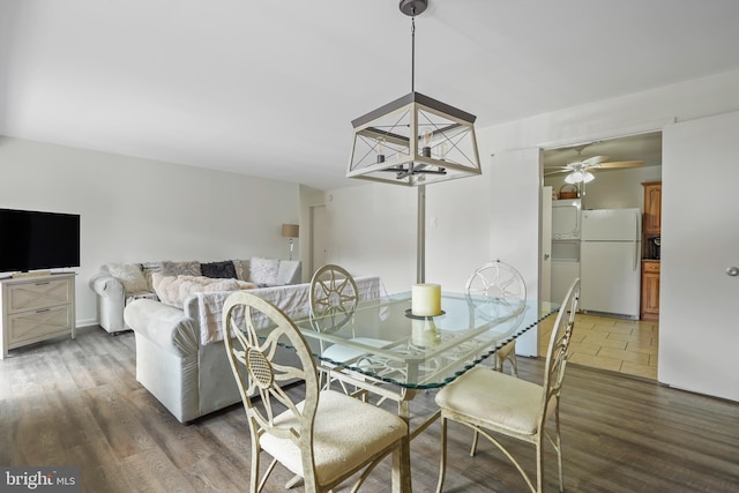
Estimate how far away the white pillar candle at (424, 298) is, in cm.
179.5
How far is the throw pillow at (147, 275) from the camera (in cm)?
449.2
